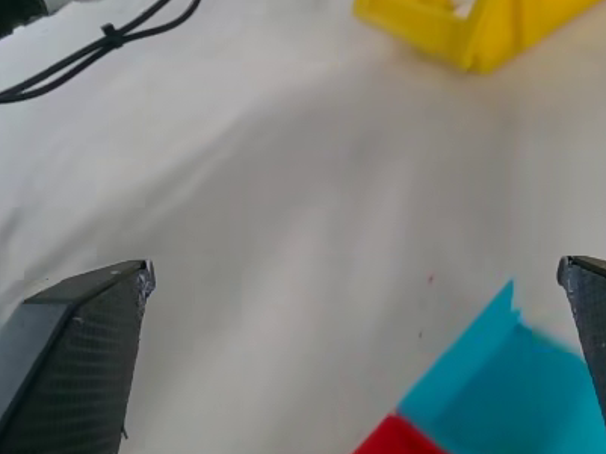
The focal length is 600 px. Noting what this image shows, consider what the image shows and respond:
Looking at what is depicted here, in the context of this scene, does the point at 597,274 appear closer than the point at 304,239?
Yes

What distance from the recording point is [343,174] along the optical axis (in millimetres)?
368

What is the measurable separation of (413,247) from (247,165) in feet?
0.45

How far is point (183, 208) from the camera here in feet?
1.27

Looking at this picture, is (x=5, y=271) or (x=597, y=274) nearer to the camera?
(x=597, y=274)

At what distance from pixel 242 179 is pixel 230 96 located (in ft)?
0.33

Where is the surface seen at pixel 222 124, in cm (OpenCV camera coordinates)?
(-5.8, -7.4, 43.9)

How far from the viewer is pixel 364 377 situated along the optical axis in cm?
27.1

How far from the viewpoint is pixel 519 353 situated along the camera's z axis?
24.2 centimetres

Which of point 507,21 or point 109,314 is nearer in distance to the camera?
point 109,314

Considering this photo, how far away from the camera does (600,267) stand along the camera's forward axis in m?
0.09

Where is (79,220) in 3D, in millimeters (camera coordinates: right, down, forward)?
(-151, -5, 411)

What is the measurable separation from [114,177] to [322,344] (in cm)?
22.4

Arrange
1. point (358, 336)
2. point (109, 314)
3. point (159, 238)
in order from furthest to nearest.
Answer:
point (159, 238), point (358, 336), point (109, 314)

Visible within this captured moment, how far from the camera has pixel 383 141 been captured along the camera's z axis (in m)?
0.38

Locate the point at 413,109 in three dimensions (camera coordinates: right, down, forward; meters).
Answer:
(0.073, -0.078, 0.393)

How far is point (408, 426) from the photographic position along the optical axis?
220mm

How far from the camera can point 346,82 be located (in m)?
0.43

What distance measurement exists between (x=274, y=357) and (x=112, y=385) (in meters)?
0.21

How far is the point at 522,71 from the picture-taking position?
0.39 metres

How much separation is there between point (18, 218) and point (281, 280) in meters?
0.23

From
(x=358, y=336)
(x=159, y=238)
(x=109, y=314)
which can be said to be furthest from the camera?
(x=159, y=238)

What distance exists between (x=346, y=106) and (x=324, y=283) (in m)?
0.15
